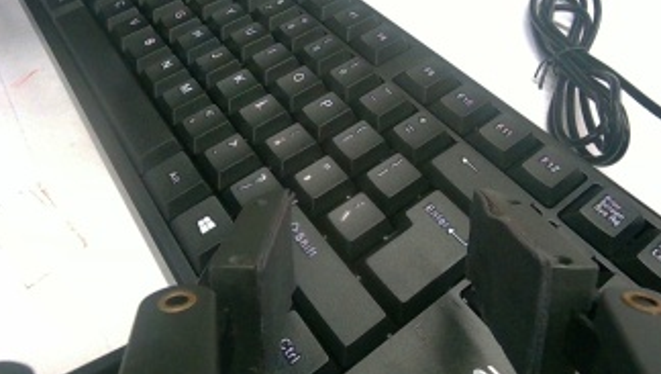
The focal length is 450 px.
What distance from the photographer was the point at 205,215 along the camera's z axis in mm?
141

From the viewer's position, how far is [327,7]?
0.20 meters

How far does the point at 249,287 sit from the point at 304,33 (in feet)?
0.47

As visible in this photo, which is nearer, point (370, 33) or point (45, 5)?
point (370, 33)

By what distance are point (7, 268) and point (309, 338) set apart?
0.12 m

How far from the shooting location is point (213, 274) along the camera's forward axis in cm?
7.1

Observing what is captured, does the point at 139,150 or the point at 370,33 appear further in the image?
the point at 370,33

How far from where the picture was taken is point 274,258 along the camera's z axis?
0.08 meters

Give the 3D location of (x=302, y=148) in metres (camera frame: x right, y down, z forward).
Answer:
(-0.009, -0.013, 0.151)

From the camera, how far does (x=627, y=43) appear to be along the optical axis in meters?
0.21

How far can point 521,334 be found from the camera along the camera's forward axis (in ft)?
0.24

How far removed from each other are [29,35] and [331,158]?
0.19 m

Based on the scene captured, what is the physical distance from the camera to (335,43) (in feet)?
0.60

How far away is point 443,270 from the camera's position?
12.3 centimetres

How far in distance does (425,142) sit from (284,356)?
8.1 cm

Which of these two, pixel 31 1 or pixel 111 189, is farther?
pixel 31 1

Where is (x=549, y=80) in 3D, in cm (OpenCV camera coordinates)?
(9.8, -4.7, 19.5)

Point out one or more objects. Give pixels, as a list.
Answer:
- cable coil [580,68]
